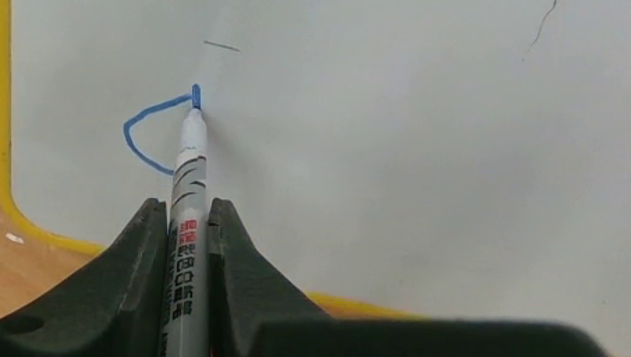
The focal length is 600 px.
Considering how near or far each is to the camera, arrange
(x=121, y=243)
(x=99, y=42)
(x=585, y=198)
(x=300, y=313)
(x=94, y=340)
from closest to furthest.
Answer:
(x=94, y=340)
(x=300, y=313)
(x=121, y=243)
(x=99, y=42)
(x=585, y=198)

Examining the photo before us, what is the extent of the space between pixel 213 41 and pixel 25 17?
58mm

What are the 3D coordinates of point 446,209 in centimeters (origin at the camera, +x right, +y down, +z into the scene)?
(4.5, 1.1, 22.3)

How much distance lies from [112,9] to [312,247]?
0.12 metres

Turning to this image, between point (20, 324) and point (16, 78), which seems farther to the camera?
point (16, 78)

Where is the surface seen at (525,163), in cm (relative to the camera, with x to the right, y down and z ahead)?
(6.8, -0.5, 21.0)

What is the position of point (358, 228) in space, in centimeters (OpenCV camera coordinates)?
(1.5, 1.8, 22.8)

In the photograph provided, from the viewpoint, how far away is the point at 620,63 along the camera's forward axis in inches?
7.33

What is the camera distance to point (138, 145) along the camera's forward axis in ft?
0.66

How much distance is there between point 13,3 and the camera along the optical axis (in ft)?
0.54

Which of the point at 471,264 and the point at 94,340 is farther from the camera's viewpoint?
the point at 471,264

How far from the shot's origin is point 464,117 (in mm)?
197

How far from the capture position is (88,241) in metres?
0.23

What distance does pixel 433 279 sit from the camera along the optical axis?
0.25 metres

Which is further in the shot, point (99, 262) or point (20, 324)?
point (99, 262)

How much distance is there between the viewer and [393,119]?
0.20 metres

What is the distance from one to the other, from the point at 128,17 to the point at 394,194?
109mm

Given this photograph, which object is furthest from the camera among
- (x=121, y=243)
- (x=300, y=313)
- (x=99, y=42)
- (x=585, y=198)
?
(x=585, y=198)

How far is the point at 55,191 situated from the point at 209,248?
0.412 ft

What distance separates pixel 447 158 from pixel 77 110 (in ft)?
0.41

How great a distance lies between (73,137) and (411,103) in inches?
4.46

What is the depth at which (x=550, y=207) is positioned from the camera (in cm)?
22.3

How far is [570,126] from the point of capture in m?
0.20
